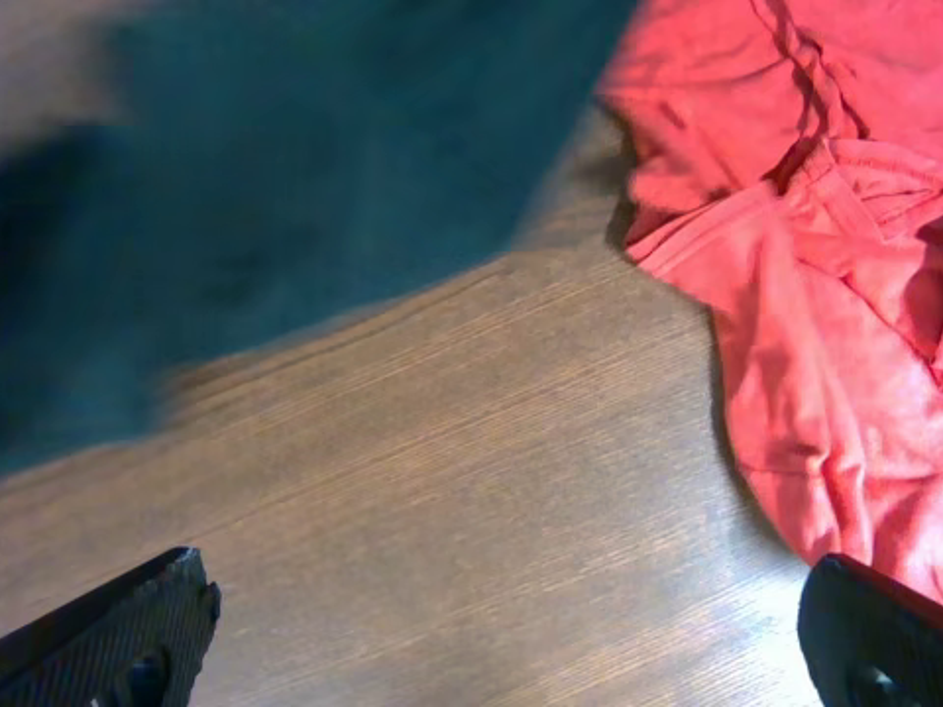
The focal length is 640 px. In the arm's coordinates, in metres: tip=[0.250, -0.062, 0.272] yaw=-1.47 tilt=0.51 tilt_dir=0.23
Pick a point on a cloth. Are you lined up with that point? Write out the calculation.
Cloth: at (321, 163)
Spot straight below the gripper: (541, 447)
Error right in the image ≈ -0.139 m
Error up in the image ≈ 0.175 m
Image right, in the arm's axes = (cos(yaw), sin(yaw)) = (cos(-1.47), sin(-1.47)) = (0.101, -0.995)
Image up, in the arm's axes = (-sin(yaw), cos(yaw)) = (0.995, 0.101)
Move = error right · image right + error up · image up = -0.139 · (0.101, -0.995) + 0.175 · (0.995, 0.101) = (0.160, 0.156) m
Target = tip + move = (0.250, -0.062) + (0.160, 0.156) = (0.410, 0.094) m
Length of the move = √(0.160² + 0.156²) = 0.223 m
Lined up (within 0.02 m)? 0.223 ≥ 0.02, so no
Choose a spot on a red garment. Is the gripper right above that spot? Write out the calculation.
Red garment: at (896, 266)
Spot straight below the gripper: (541, 447)
Error right in the image ≈ 0.190 m
Error up in the image ≈ 0.101 m
Image right, in the arm's axes = (cos(yaw), sin(yaw)) = (cos(-1.47), sin(-1.47)) = (0.101, -0.995)
Image up, in the arm's axes = (-sin(yaw), cos(yaw)) = (0.995, 0.101)
Move = error right · image right + error up · image up = 0.190 · (0.101, -0.995) + 0.101 · (0.995, 0.101) = (0.120, -0.179) m
Target = tip + move = (0.250, -0.062) + (0.120, -0.179) = (0.370, -0.241) m
Length of the move = √(0.120² + (-0.179)²) = 0.216 m
Lined up (within 0.02 m)? 0.216 ≥ 0.02, so no
